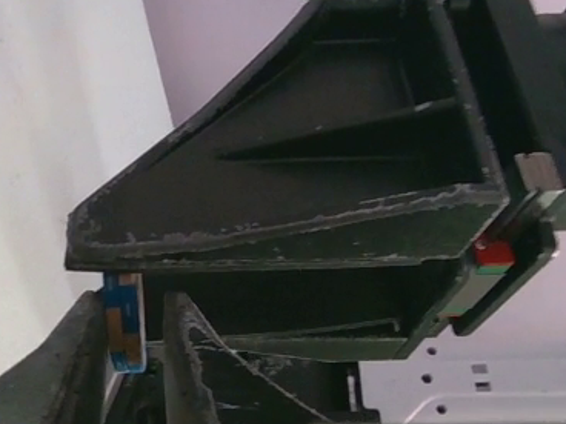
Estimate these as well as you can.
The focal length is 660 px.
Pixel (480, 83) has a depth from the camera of 15.7 cm.
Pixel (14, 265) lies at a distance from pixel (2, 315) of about 2.9 cm.
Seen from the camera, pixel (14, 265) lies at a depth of 31.1 cm.
